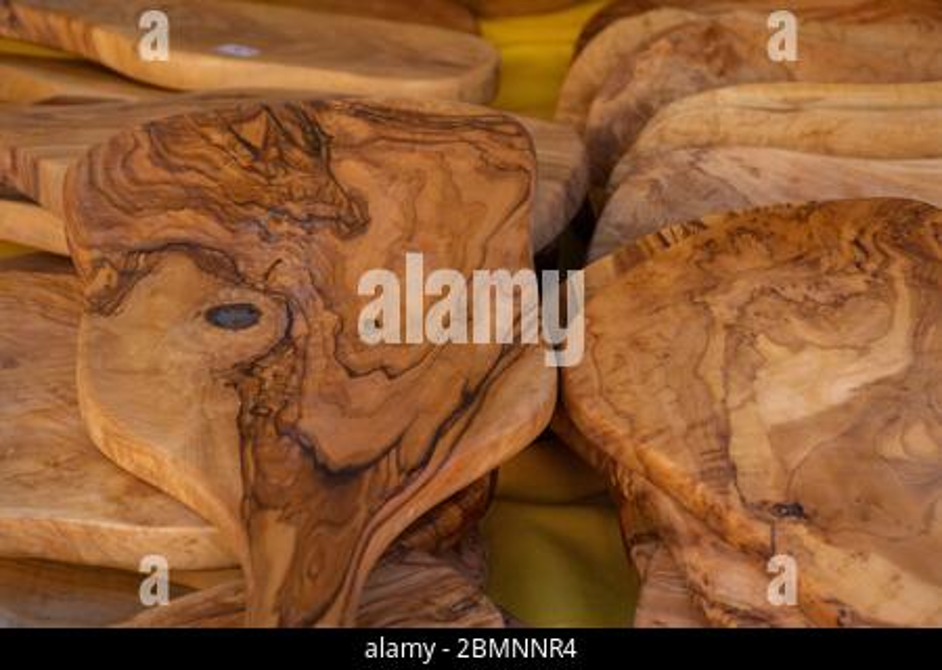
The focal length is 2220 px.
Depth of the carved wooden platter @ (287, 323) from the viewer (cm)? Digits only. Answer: 96.2
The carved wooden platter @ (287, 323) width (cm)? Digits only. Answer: 18.6
